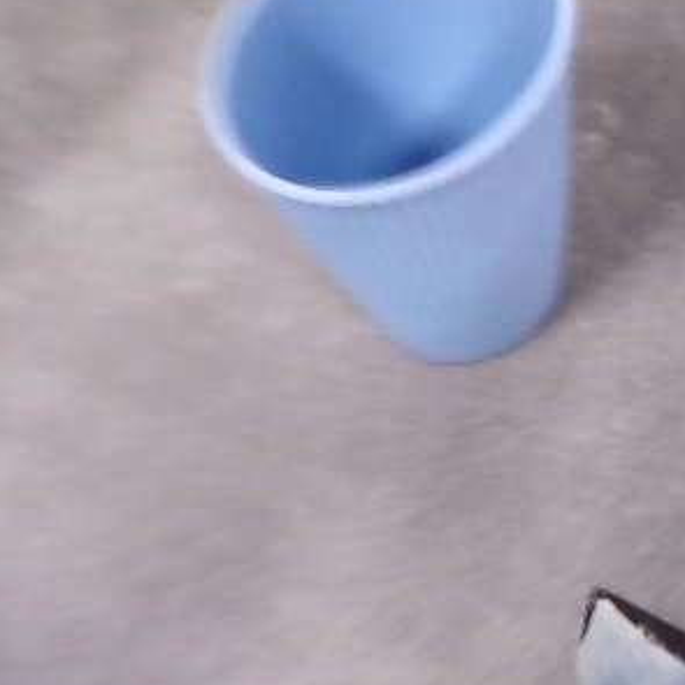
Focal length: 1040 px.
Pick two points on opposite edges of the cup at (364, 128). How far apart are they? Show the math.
Real size ≈ 8.1 cm
Endpoints: (204, 125), (568, 134)
Apparent size = sqrt((568 - 204)^2 + (134 - 125)^2) = 364 px
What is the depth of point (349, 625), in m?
0.289
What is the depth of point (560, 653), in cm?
26.5
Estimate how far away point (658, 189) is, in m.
0.307
